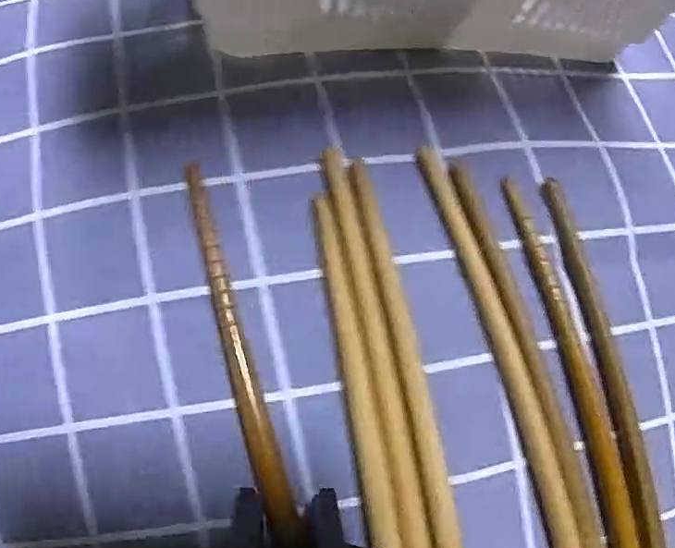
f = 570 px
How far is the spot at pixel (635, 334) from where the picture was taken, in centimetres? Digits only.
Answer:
15
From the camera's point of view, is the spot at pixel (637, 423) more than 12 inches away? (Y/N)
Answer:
N
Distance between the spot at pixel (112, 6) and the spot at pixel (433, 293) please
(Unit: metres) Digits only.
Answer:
0.13
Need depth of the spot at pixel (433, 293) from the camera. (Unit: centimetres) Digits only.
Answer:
14
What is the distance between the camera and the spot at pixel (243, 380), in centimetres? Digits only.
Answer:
13
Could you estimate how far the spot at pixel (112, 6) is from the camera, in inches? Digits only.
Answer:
6
